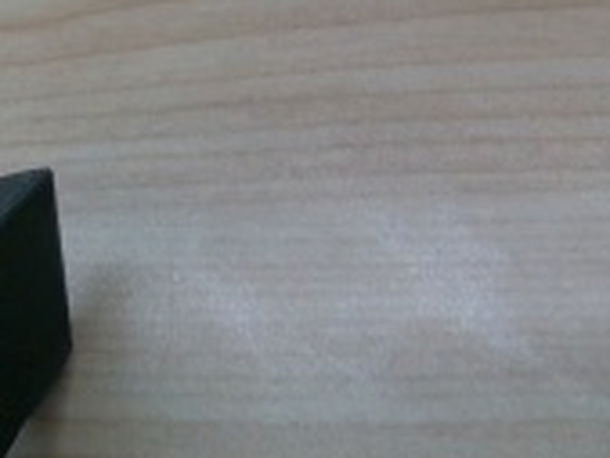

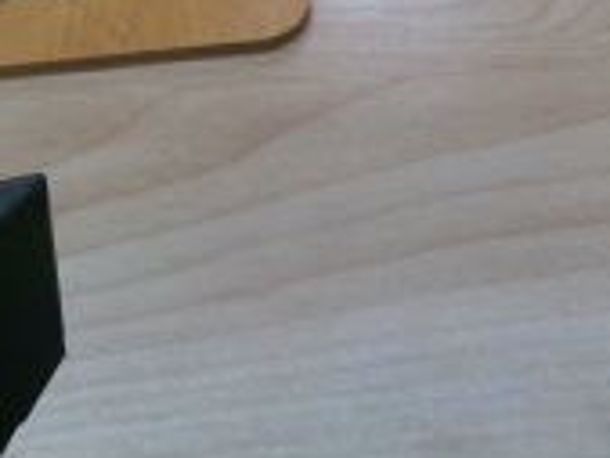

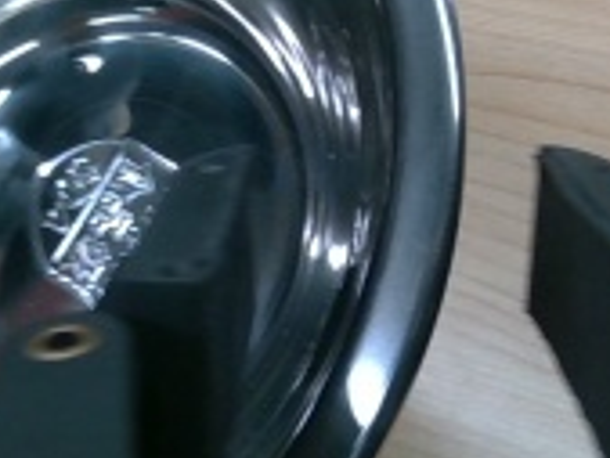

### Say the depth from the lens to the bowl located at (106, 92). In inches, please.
6.3

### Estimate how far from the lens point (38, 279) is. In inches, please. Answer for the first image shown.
3.3

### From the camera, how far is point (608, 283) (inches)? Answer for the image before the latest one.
6.0

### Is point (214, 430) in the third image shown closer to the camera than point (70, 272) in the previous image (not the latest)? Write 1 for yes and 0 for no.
1

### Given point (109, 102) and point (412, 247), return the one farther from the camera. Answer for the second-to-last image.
point (109, 102)

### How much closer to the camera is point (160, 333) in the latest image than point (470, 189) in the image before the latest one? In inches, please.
3.7

